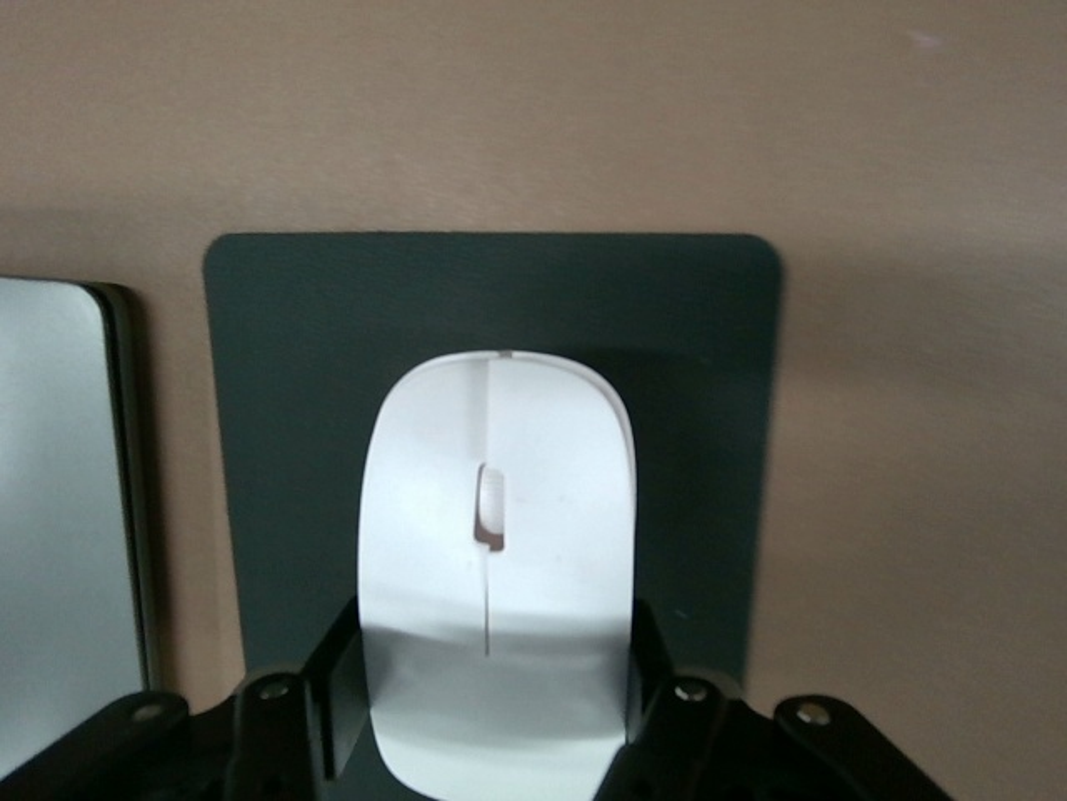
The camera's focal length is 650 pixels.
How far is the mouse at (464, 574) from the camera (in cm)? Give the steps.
Actual size ≈ 6.0 cm
Edges: (356, 571), (633, 580)
Apparent size = √((633 - 356)² + (580 - 571)²) = 277 px
Depth = focal length × actual size / apparent size = 650 × 6.0 / 277 = 14.1 cm
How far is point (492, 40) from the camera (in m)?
0.162
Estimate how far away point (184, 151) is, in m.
0.181
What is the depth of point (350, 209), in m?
0.177
